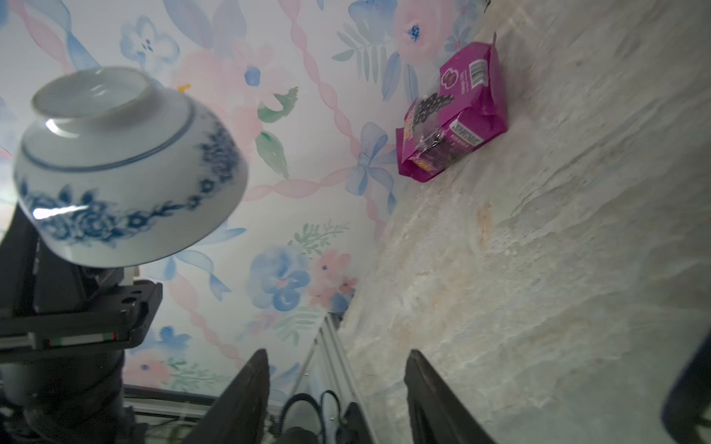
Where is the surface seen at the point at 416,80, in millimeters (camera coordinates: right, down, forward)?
(163, -283, 530)

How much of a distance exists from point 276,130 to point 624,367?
1.627 ft

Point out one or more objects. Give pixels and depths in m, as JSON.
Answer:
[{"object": "purple snack packet", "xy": [450, 127], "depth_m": 0.329}]

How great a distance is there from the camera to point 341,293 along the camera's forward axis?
23.51 inches

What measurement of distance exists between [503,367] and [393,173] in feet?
1.32

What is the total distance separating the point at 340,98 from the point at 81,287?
0.46 m

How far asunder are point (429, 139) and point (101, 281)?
0.37m

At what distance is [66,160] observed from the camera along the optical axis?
0.370 feet

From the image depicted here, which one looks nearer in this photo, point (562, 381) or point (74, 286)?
point (74, 286)

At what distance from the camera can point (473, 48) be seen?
1.153 ft

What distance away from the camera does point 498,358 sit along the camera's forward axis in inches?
9.40

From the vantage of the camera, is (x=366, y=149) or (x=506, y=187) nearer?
(x=506, y=187)

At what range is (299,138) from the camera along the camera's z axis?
18.90 inches

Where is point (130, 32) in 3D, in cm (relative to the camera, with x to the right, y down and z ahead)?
(-30.2, -25.7, 35.9)

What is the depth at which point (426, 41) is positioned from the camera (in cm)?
51.7

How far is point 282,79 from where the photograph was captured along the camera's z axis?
44.6 centimetres

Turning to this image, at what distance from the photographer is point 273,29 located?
0.42m

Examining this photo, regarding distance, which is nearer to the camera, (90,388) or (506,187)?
(90,388)
